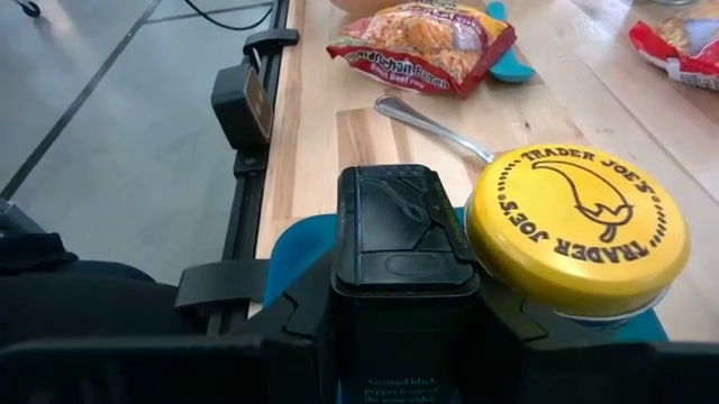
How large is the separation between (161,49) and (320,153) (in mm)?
2696

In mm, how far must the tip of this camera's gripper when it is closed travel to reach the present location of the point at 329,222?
47

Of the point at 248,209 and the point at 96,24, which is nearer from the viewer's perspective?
the point at 248,209

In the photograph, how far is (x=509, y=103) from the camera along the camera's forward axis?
0.955ft

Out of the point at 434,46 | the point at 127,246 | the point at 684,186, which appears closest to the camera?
the point at 684,186

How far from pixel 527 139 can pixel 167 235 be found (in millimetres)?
1398

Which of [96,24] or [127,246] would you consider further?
[96,24]

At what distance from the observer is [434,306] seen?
0.073 m

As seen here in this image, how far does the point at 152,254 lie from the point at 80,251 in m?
0.301

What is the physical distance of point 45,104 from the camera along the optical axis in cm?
211.4

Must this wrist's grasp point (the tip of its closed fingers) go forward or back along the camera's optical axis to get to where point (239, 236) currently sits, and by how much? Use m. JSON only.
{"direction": "forward", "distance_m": 0.129}

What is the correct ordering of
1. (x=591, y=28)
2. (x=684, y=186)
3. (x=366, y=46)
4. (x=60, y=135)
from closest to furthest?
(x=684, y=186) < (x=366, y=46) < (x=591, y=28) < (x=60, y=135)

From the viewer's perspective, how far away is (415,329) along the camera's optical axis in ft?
0.247

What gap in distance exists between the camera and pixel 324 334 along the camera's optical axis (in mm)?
67

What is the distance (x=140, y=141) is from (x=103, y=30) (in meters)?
1.663

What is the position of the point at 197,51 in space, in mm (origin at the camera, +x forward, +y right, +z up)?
(2355, -1054, 987)

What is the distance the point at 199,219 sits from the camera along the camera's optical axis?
1400 mm

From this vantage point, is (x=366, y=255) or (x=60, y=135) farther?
(x=60, y=135)

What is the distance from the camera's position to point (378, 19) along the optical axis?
0.990 feet

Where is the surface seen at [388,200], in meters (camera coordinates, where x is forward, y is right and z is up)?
(0.094, 0.007, 0.001)

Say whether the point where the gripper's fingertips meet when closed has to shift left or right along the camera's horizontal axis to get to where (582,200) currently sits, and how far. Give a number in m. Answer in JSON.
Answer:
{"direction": "right", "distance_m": 0.043}

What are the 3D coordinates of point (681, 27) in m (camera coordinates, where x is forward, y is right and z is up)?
(0.281, 0.249, 0.136)

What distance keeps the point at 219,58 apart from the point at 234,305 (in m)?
2.397

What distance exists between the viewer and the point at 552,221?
83 millimetres

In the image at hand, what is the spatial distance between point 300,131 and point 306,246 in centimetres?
17.2

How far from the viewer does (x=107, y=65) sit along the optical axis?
2.360 m

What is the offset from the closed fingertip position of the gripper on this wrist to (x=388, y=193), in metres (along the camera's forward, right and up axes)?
(-0.013, -0.003, 0.021)
